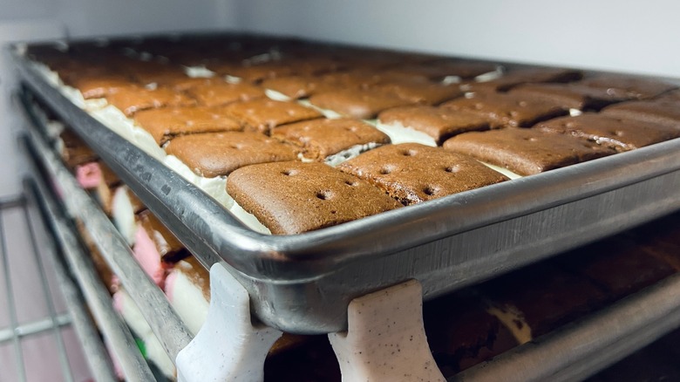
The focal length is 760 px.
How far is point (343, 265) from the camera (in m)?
0.254
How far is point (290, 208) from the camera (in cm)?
29.4
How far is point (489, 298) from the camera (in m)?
0.369
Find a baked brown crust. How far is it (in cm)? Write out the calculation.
Pixel: (305, 195)
Edge pixels: (227, 190), (399, 204)
Size in the image = sqrt((399 - 227)^2 + (204 - 190)^2) = 173 px
Physical size: about 7.0 cm
Depth = focal length * physical size / size in the image = 760 * 7.0 / 173 = 30.8 cm
